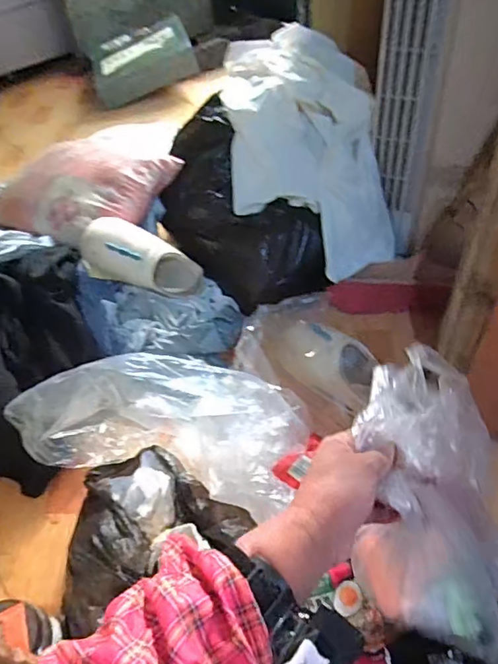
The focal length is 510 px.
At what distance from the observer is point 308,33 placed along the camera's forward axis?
118.8 cm

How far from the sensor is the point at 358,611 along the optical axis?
2.319 ft

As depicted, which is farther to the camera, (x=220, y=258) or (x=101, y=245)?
(x=220, y=258)

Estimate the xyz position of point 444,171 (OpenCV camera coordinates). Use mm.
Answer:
(386, -315, 1003)

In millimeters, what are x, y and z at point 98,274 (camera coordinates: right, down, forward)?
(-317, -122, 1074)

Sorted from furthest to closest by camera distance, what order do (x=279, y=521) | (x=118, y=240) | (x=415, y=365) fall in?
(x=118, y=240) → (x=415, y=365) → (x=279, y=521)

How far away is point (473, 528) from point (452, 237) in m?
0.637

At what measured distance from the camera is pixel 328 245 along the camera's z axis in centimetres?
107.5

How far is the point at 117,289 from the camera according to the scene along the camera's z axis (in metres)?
1.155

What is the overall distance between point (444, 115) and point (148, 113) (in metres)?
1.284

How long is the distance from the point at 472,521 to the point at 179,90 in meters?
1.927

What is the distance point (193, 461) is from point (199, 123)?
77.1cm

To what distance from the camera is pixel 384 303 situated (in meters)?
1.153

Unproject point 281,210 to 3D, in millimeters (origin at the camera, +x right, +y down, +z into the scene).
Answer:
(66, -251, 1048)

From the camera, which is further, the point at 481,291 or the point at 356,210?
the point at 356,210

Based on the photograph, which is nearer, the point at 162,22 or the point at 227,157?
the point at 227,157

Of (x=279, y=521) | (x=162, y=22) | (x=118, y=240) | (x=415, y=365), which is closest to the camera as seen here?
(x=279, y=521)

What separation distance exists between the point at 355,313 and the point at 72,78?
5.409 ft

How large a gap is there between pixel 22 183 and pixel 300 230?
0.697m

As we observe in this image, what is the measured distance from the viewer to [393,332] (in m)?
1.140

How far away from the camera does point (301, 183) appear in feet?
3.535

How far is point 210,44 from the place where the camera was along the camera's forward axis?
2.206m

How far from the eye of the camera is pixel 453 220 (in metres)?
0.978
